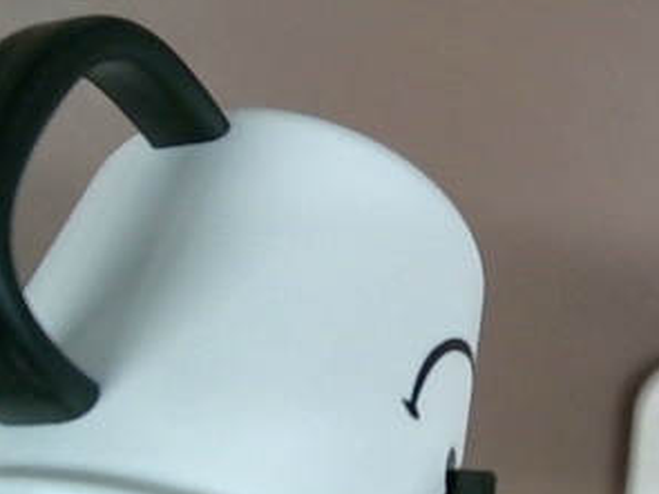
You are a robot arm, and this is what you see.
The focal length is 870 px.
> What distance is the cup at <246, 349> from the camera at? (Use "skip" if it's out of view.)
13.0 centimeters
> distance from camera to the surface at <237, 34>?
44.9 centimeters
